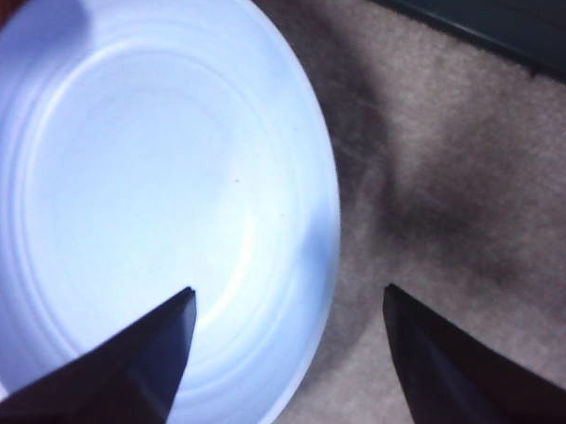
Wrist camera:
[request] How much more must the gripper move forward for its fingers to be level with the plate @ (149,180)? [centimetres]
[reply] 7.0
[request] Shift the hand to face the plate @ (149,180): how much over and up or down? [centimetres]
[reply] 6.1 to the left; 1.3 up
